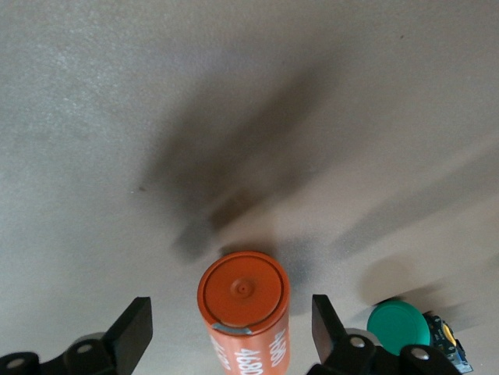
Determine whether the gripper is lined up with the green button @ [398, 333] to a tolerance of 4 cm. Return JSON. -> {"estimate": false}
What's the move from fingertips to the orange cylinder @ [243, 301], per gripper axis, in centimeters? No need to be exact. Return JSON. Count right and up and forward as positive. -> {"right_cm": 1, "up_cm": 1, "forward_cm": -2}
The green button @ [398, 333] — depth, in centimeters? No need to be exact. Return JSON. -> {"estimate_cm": 18}
